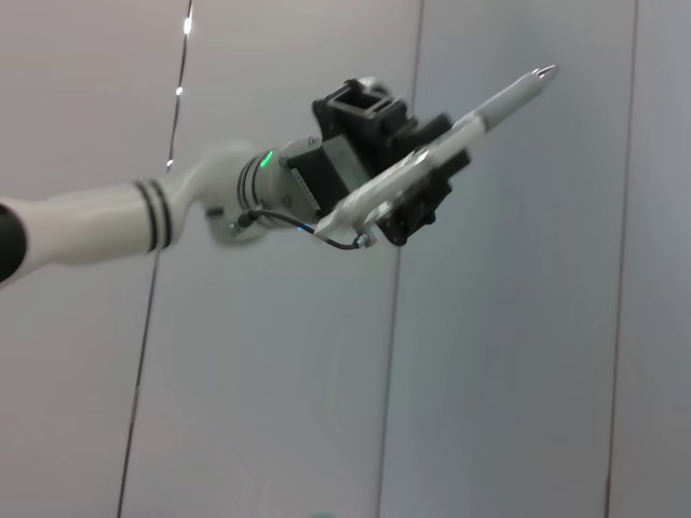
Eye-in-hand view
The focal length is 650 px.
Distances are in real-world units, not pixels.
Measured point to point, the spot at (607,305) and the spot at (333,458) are 484 millimetres apart.
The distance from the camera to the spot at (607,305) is 679 millimetres.
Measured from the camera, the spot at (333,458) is 976 millimetres away.
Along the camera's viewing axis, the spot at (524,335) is 772 millimetres out.
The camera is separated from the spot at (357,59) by 1011 millimetres.
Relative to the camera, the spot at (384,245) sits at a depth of 1022 millimetres.
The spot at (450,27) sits 989 millimetres from the camera.
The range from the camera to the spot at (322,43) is 990 millimetres.
